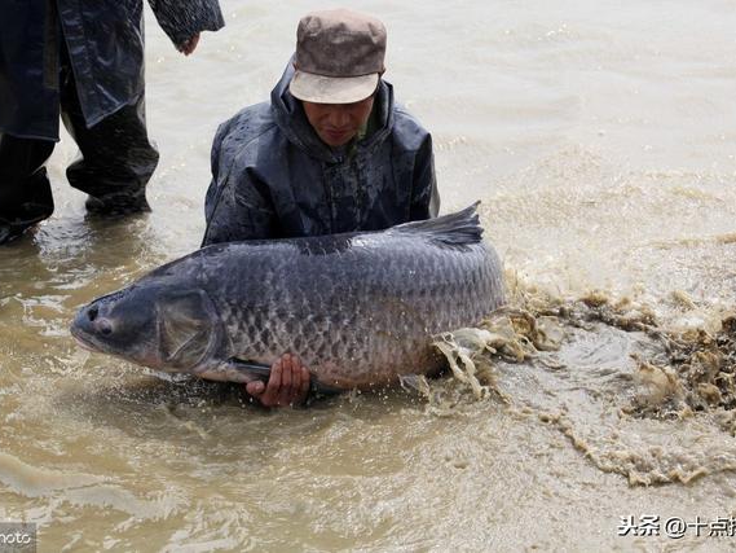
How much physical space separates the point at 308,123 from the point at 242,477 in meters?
1.42

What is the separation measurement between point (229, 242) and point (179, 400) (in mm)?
657

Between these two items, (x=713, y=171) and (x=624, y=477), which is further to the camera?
(x=713, y=171)

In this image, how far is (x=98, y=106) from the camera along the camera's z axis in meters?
5.00

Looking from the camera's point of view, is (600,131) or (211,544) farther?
(600,131)

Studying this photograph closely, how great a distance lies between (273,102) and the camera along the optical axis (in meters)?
4.05

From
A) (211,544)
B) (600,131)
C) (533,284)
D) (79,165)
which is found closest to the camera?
(211,544)

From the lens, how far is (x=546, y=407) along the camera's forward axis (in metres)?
3.86

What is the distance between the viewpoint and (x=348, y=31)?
3.77m

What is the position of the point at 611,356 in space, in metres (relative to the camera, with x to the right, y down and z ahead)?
(1.01, 0.33, 4.18)

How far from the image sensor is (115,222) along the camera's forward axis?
577cm

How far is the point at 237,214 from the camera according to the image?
4.11 meters

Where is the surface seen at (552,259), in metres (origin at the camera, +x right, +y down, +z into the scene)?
(0.95, -0.09, 5.14)

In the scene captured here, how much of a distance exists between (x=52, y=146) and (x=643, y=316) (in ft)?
10.2

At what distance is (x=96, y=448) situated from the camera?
3592 mm

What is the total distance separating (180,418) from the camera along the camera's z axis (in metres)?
3.85

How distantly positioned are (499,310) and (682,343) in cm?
77

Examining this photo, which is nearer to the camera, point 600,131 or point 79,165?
point 79,165

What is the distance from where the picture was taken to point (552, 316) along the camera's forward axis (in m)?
4.48

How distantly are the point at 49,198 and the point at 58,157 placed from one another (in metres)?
1.12

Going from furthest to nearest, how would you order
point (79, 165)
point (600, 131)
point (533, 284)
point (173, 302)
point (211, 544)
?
point (600, 131) → point (79, 165) → point (533, 284) → point (173, 302) → point (211, 544)

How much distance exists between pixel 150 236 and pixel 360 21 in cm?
230

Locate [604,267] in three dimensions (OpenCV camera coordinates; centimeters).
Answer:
(119, -5, 503)
